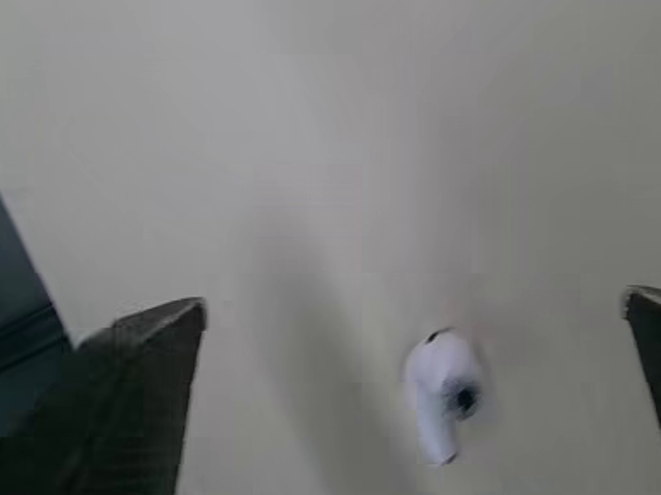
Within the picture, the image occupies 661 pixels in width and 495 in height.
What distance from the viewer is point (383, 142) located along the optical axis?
0.443 ft

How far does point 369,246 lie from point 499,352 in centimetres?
3.7

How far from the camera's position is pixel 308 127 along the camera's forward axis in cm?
13.6

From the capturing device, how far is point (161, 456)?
0.081 m

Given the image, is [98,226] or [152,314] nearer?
[152,314]

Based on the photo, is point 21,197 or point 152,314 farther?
point 21,197

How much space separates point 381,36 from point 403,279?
0.050 meters

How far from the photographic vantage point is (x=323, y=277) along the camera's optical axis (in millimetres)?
144

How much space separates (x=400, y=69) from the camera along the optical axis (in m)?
0.131

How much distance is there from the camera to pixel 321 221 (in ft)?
0.463

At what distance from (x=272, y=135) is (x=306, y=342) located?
46 millimetres

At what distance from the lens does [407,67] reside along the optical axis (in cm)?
13.0

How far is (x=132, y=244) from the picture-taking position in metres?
0.148

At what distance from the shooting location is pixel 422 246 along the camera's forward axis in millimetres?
140

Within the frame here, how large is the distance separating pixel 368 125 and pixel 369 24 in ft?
0.064

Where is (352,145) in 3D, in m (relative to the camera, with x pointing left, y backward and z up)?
(-0.005, -0.136, 0.021)

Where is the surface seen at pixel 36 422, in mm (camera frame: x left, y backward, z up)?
(28, -66, -17)

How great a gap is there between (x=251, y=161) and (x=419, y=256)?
0.040 meters

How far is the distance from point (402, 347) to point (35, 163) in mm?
89

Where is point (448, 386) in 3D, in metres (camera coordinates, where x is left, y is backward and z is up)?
(-0.026, -0.147, -0.031)

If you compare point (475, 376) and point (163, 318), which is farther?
point (475, 376)
